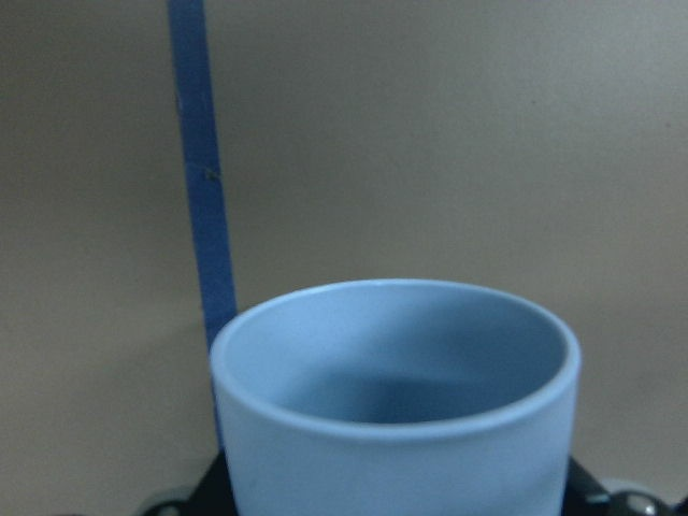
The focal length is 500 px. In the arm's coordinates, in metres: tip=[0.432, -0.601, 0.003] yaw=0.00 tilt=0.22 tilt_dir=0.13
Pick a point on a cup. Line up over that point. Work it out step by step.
Cup: pixel (376, 397)
Spot straight below the gripper: (379, 433)
Error right in the image ≈ 0.000 m
Error up in the image ≈ 0.012 m
Image right, in the arm's axes = (cos(yaw), sin(yaw)) = (cos(0.00), sin(0.00)) = (1.000, 0.000)
Image up, in the arm's axes = (-sin(yaw), cos(yaw)) = (0.000, 1.000)
Move = error right × image right + error up × image up = 0.000 × (1.000, 0.000) + 0.012 × (0.000, 1.000) = (0.000, 0.012) m
Goal = tip + move = (0.432, -0.601) + (0.000, 0.012) = (0.432, -0.589) m
Length of the move = √(0.000² + 0.012²) = 0.012 m
Lined up before moving (within 0.02 m)? 0.012 < 0.02, so yes
